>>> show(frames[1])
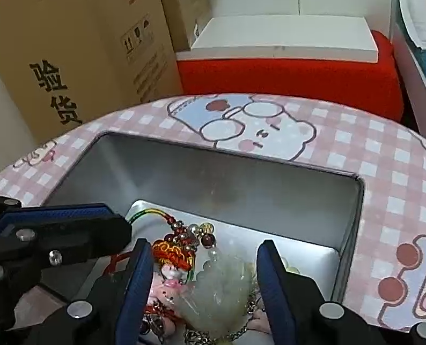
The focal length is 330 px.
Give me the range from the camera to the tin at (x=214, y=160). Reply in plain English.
16.2 cm, roughly.
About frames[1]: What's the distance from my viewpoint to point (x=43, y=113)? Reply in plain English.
Approximately 91.1 cm.
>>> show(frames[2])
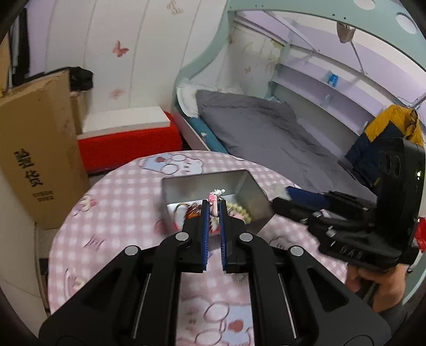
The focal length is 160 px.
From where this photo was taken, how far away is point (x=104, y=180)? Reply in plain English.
The camera is 25.1 cm from point (x=104, y=180).
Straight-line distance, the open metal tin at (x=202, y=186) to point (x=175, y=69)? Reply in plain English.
Estimated: 123.8 cm.
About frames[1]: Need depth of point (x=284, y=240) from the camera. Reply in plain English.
The depth is 19.0 cm.
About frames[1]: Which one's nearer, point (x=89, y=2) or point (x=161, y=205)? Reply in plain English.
point (x=161, y=205)
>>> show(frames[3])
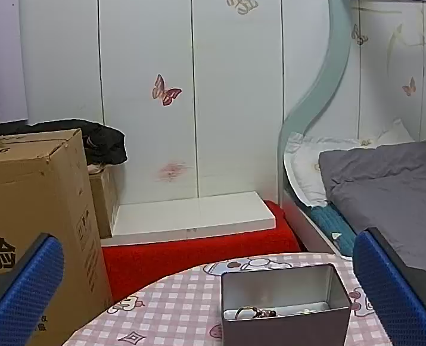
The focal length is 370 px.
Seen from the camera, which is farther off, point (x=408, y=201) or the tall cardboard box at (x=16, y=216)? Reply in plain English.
Point (x=408, y=201) is the farther one.
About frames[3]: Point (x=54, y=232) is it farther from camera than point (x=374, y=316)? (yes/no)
yes
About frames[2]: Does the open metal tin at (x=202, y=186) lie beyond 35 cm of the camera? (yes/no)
no
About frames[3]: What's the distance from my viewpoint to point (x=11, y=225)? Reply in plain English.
Point (x=11, y=225) sits about 86.4 cm away.
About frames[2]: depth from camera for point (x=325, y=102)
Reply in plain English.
Depth: 121.4 cm.
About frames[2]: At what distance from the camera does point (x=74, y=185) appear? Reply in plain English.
Its depth is about 59.0 cm.
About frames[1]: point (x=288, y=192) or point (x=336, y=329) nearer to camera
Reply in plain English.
Point (x=336, y=329), it seems.
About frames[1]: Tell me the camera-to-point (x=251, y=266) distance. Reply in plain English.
Point (x=251, y=266) sits about 17.0 cm away.
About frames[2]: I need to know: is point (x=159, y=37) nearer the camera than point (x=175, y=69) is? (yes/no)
yes
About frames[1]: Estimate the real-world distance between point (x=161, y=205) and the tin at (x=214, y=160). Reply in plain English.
They're about 7.0 cm apart.
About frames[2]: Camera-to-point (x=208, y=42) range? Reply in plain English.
That's 109.9 cm.
